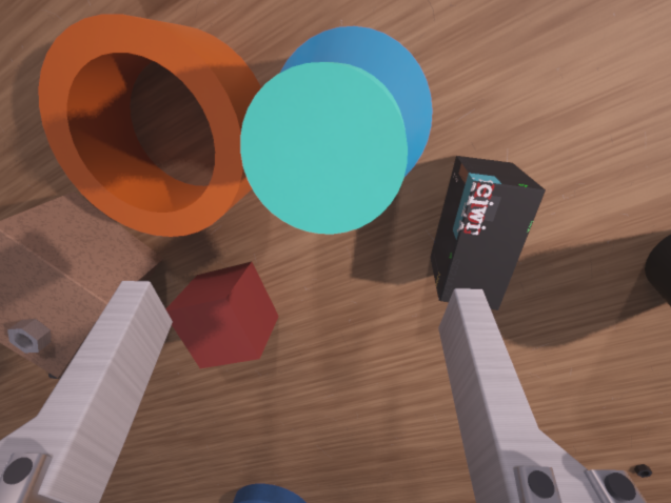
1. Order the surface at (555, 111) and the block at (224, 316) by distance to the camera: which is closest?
The surface at (555, 111).
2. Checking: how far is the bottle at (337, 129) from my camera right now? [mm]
Approx. 61 mm.
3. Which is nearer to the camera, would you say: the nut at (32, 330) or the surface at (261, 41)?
The surface at (261, 41).
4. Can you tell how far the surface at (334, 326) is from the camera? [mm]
Approx. 274 mm.
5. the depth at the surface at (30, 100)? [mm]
Approx. 224 mm.
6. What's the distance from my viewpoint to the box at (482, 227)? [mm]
Approx. 168 mm.
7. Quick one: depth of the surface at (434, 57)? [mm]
Approx. 183 mm.
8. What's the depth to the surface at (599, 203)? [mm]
Approx. 205 mm.
